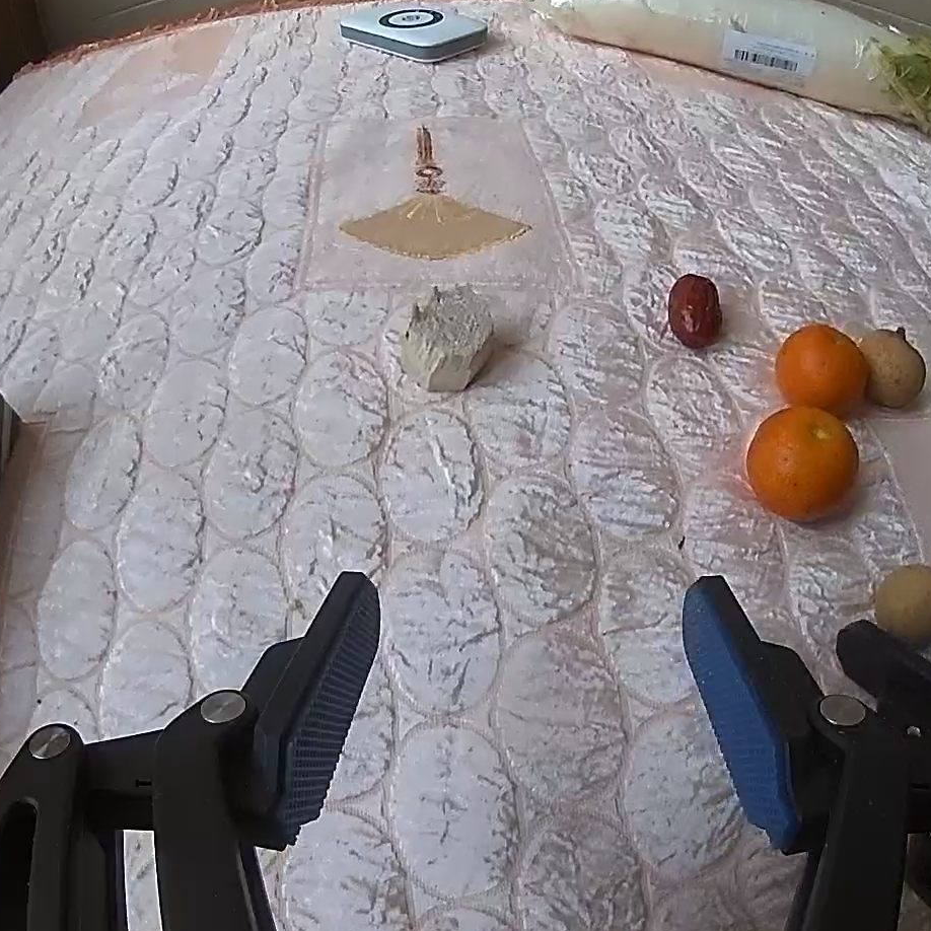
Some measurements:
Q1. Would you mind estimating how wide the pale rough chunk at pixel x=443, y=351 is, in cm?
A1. 2.8

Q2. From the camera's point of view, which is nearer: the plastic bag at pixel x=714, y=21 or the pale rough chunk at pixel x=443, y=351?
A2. pale rough chunk

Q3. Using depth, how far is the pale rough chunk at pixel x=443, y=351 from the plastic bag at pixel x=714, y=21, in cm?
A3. 29.9

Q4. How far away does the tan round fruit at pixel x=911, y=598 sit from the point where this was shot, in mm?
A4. 147

